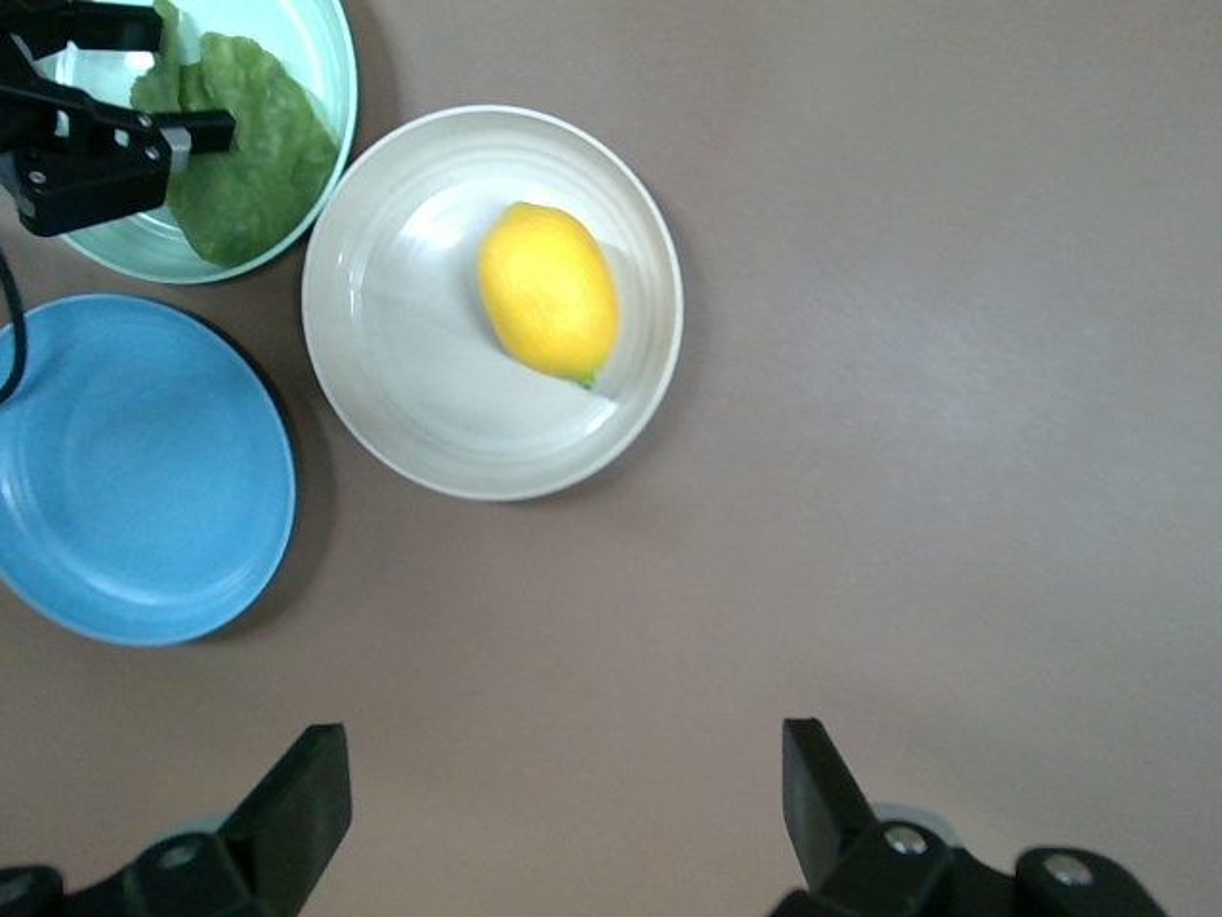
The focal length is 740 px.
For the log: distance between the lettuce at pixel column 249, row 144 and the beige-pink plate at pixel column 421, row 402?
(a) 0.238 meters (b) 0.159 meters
b
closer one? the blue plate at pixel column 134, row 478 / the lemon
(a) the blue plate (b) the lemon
b
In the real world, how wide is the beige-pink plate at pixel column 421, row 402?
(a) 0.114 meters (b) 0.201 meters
b
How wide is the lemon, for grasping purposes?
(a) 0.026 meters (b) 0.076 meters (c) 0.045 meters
b
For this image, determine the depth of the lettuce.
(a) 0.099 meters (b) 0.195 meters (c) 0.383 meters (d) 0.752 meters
c
